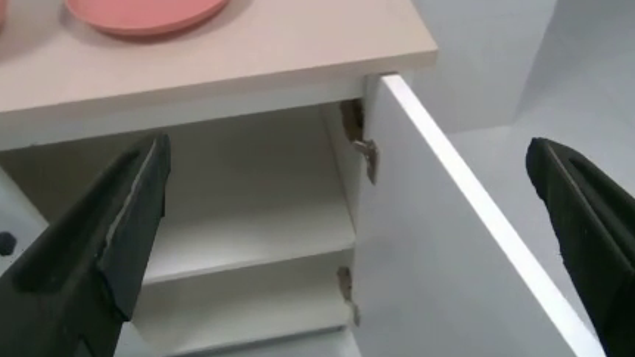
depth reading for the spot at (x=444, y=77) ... 133.7 centimetres.
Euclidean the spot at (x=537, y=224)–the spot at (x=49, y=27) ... 123.9 centimetres.
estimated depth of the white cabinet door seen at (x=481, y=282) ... 40.5 centimetres.
